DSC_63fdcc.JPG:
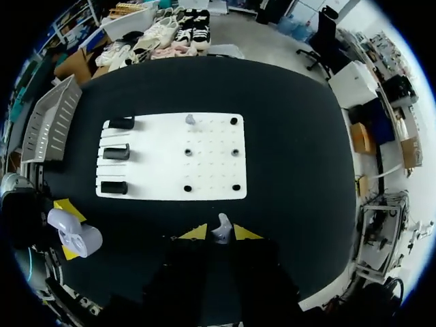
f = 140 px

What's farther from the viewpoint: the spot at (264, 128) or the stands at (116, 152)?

the spot at (264, 128)

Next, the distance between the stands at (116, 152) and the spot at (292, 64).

2.072m

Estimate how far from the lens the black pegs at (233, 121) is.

0.252m

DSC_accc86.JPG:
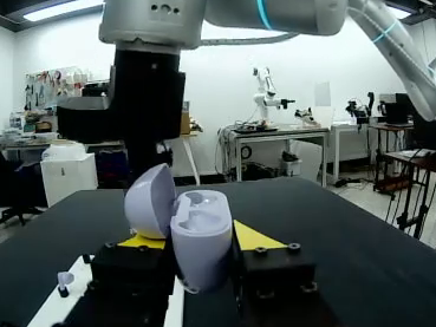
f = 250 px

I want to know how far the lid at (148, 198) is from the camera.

0.095m

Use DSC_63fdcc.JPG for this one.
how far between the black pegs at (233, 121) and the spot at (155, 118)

0.149m

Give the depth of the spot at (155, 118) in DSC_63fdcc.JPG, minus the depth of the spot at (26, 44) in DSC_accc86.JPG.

-2.420m

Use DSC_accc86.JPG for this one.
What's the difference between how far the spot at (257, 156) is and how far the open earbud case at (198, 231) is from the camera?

3.062m

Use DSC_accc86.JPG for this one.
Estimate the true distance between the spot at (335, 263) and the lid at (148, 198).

0.304m

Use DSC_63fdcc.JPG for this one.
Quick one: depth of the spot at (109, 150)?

0.197m

